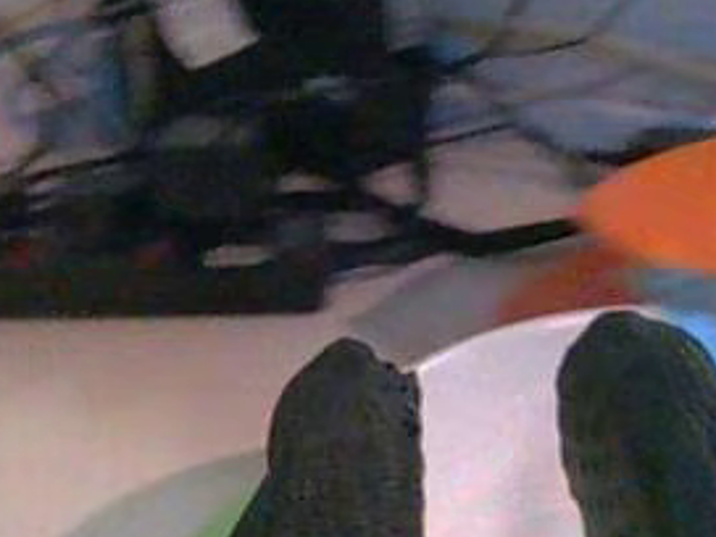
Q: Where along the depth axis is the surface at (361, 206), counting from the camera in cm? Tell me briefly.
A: 52.9 cm, roughly.
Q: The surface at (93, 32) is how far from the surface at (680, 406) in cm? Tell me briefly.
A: Around 64.8 cm, point to point.
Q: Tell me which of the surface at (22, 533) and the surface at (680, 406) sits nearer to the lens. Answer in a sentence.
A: The surface at (680, 406) is closest.
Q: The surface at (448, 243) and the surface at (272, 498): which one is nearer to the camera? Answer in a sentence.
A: That would be the surface at (272, 498).
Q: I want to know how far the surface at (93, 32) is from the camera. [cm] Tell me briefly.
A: Somewhere near 67.7 cm.
